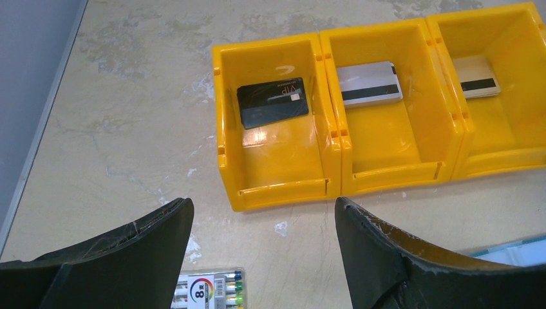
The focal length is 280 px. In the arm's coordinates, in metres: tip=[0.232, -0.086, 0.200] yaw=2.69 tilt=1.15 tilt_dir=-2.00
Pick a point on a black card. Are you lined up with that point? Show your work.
Black card: at (272, 101)
Going straight down, the gripper lands at: (279, 228)
Offset right in the picture ~ -0.008 m
Offset up in the picture ~ 0.161 m
Picture right, in the arm's axes = (cos(yaw), sin(yaw)) = (cos(2.69), sin(2.69)) = (-0.900, 0.436)
Picture up, in the arm's axes = (-sin(yaw), cos(yaw)) = (-0.436, -0.900)
Move = offset right * picture right + offset up * picture up = -0.008 * (-0.900, 0.436) + 0.161 * (-0.436, -0.900) = (-0.063, -0.148) m
New position = tip + move = (0.232, -0.086) + (-0.063, -0.148) = (0.169, -0.234) m
Distance to move = sqrt((-0.063)**2 + (-0.148)**2) = 0.161 m
Lined up (within 0.02 m)? 0.161 >= 0.02, so no
